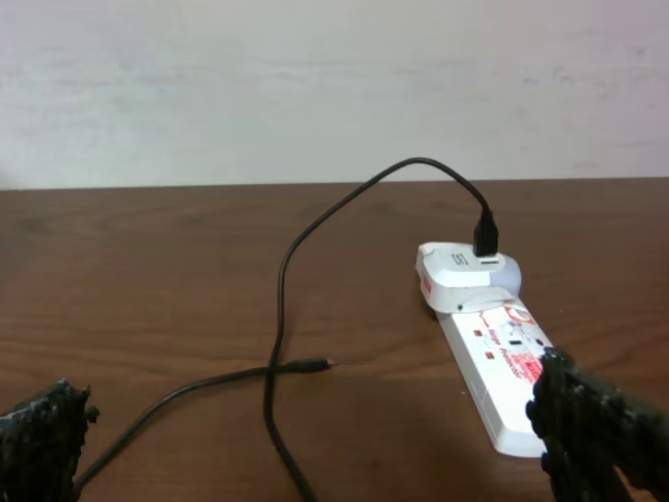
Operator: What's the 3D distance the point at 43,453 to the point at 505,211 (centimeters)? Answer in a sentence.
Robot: Taking depth into account, the point at 43,453 and the point at 505,211 are 53.5 centimeters apart.
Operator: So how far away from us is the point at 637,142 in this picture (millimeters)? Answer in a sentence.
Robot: The point at 637,142 lies at roughly 610 millimeters from the camera.
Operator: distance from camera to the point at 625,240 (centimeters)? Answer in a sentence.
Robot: From where the picture was taken, the point at 625,240 is about 49.0 centimeters away.
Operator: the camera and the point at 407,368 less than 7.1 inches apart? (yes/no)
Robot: no
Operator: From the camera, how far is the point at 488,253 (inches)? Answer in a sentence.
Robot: Measured from the camera, the point at 488,253 is 13.7 inches away.
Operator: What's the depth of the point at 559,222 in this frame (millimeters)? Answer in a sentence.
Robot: Looking through the camera, the point at 559,222 is about 521 millimeters away.
